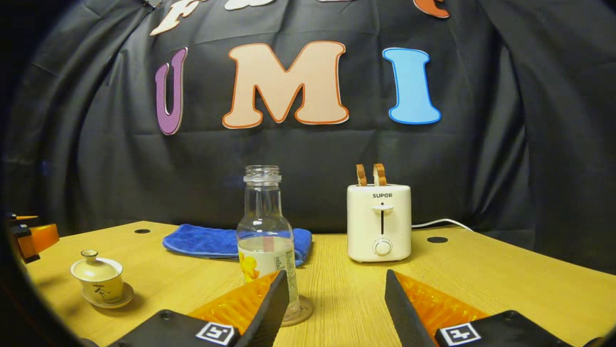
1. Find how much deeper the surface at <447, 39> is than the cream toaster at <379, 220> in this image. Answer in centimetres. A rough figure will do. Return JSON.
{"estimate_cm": 20}
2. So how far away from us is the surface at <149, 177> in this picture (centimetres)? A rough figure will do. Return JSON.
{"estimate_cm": 68}
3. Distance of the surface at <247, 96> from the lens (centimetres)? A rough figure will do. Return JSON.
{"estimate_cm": 64}
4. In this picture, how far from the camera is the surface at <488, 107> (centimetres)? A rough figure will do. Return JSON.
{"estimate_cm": 56}
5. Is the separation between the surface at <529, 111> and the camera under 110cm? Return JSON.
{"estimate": true}
